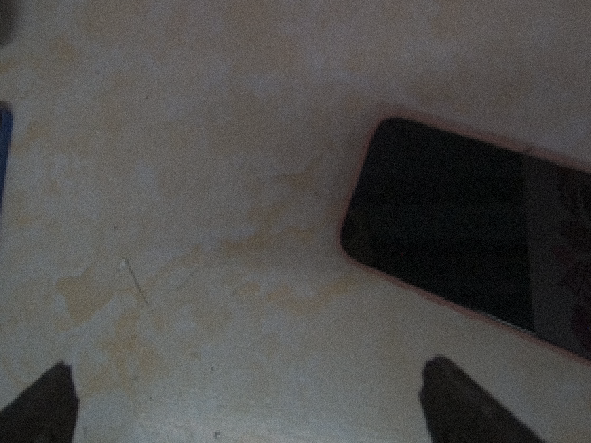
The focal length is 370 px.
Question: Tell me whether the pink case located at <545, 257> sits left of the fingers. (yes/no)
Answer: No.

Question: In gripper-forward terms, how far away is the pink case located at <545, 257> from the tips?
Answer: Counting only the direction the gripper points, the pink case located at <545, 257> is ahead of the jaw tips by 6.3 centimeters.

